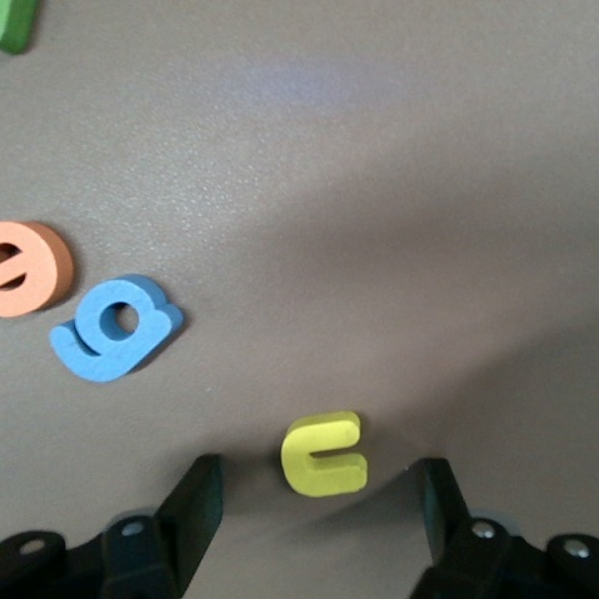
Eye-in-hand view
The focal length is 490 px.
For the fingers to point right at the orange letter, the wrist-cam view says move up.
Measured against the claw, the orange letter lies left.
